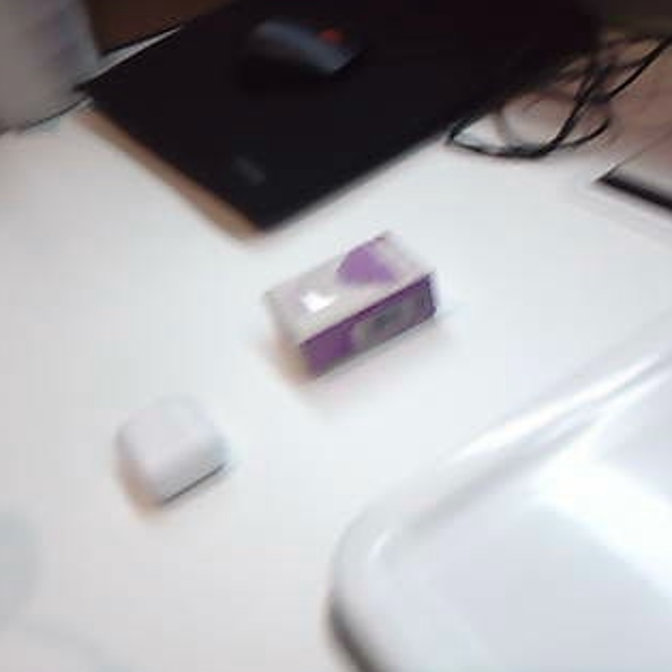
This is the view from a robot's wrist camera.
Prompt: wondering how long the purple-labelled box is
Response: ~0.077 m

